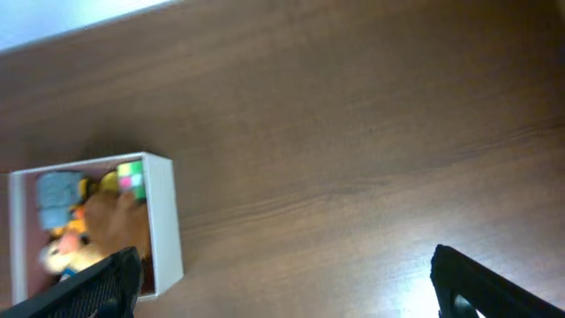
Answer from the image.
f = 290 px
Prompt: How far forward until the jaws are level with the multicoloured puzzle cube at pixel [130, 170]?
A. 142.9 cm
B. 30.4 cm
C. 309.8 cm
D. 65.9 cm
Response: B

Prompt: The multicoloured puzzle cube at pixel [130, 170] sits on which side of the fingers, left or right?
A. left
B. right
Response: A

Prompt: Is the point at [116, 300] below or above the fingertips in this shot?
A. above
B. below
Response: B

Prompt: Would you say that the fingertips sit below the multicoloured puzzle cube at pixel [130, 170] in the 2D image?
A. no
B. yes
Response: B

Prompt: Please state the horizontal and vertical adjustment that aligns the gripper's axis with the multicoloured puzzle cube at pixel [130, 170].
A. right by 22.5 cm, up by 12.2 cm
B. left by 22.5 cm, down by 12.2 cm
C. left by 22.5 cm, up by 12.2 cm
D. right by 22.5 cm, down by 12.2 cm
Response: B

